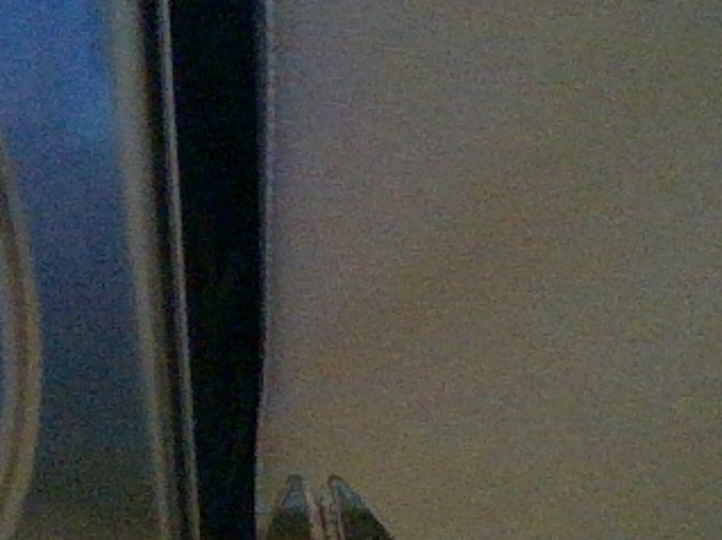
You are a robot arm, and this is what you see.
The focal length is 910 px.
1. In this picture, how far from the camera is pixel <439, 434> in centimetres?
29.0 cm or so.
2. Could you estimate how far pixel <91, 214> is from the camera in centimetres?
Estimated at 23.5 cm.
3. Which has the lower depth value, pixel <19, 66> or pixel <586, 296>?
Pixel <19, 66> is closer.
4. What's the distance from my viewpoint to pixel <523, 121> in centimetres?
24.4 cm, roughly.
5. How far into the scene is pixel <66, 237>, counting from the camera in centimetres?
Approximately 23.8 cm.
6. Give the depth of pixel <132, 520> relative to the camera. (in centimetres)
28.5 cm from the camera.
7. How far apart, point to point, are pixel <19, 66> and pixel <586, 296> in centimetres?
Somewhere around 16.7 cm.
